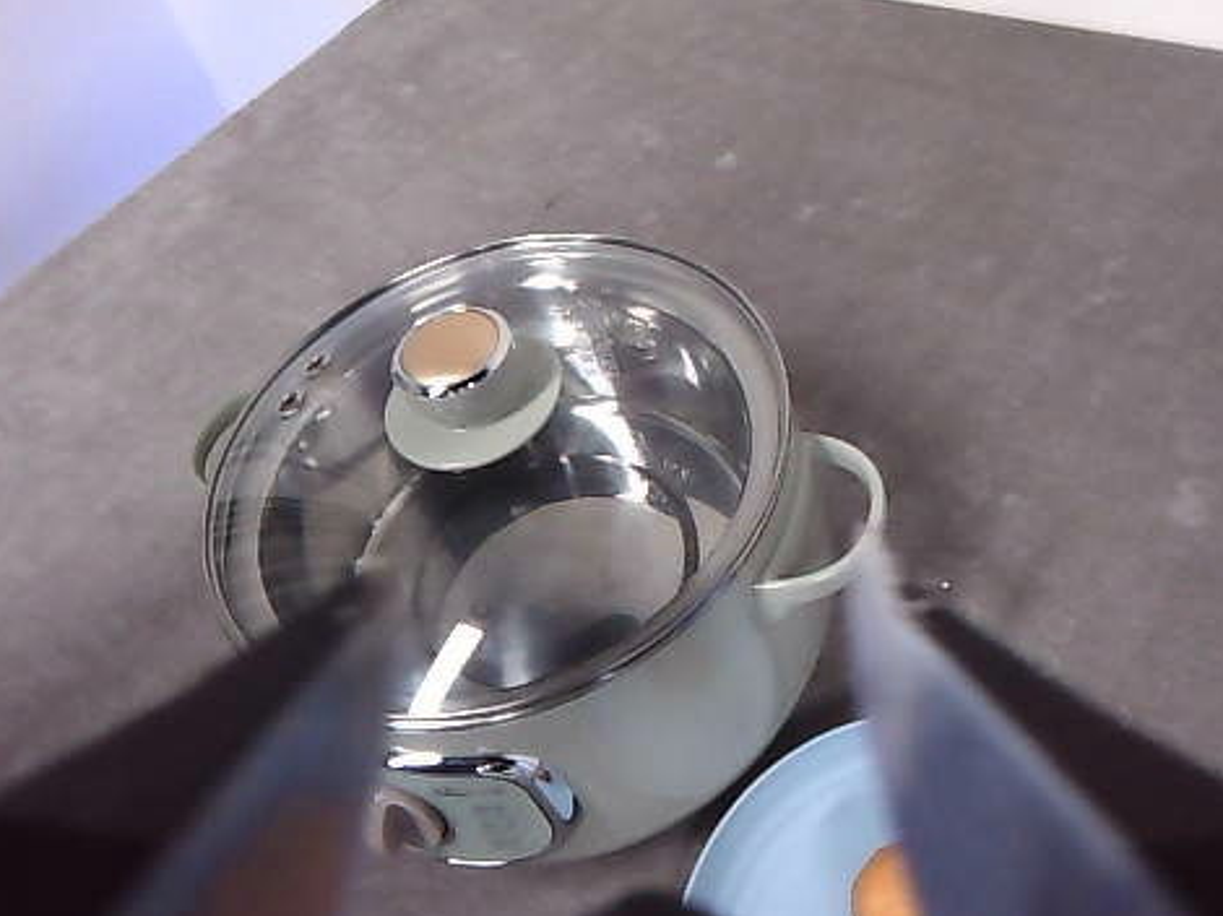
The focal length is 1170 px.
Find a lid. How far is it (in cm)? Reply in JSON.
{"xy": [589, 448], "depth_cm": 56.9}
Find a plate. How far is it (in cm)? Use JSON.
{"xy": [781, 893], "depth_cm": 45.0}
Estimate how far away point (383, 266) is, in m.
0.785
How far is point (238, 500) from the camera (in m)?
0.491
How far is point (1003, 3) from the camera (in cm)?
81.9
